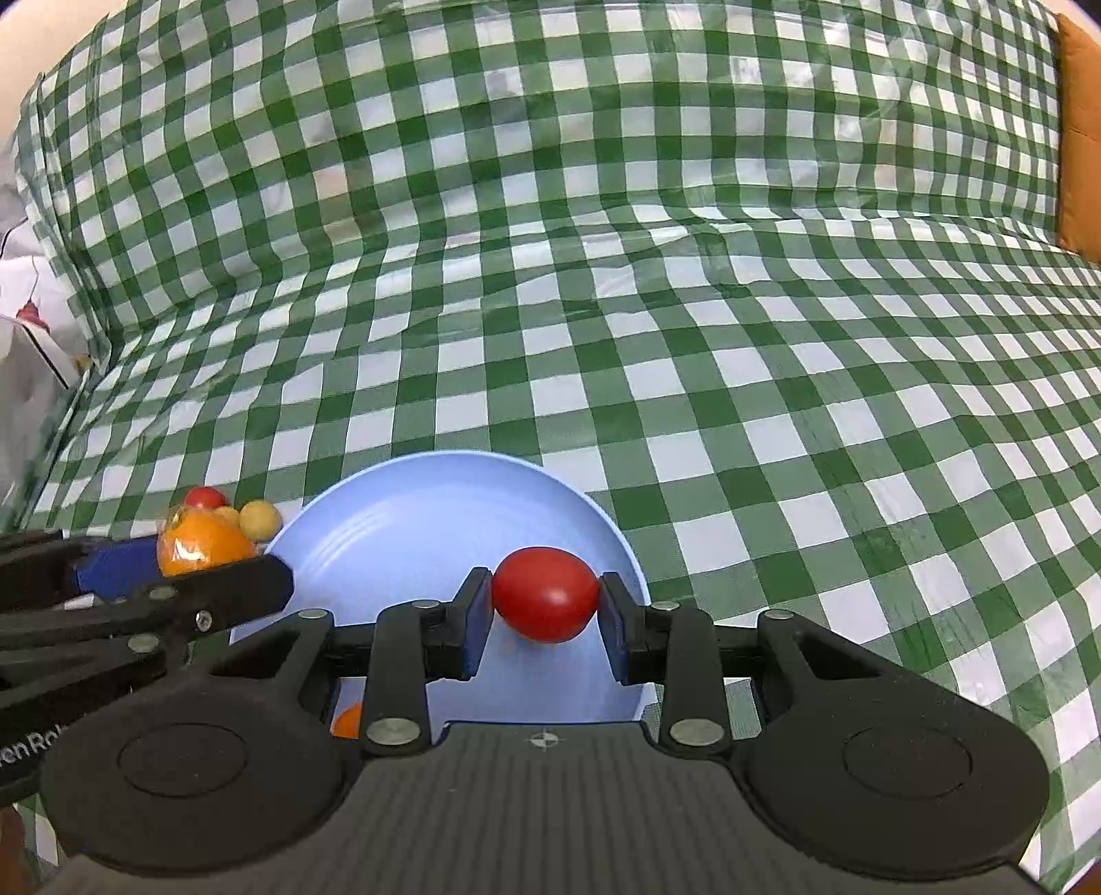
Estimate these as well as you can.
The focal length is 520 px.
Which direction, right or left, in the image should the red tomato located at <544, 591> be carried to place it onto the yellow fruit located at <261, 520>?
Left.
Suppose a caption reads 'the red tomato located at <544, 591> appears on the right side of the yellow fruit located at <261, 520>'. Is the caption correct?
Yes.
